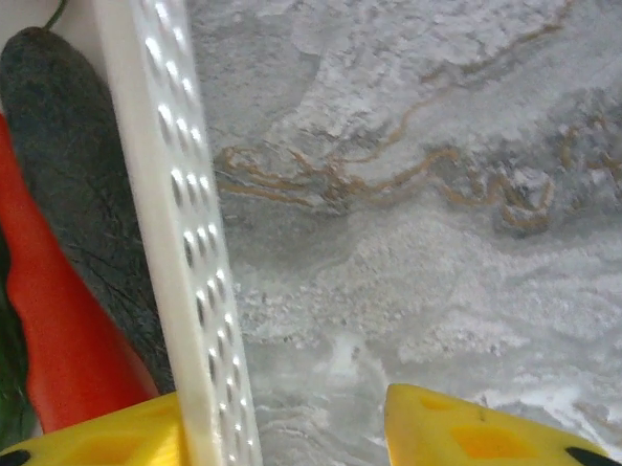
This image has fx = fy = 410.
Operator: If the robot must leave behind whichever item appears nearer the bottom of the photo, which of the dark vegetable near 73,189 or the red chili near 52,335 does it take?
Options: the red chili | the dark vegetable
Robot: the dark vegetable
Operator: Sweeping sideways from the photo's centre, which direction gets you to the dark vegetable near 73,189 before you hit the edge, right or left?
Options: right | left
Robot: left
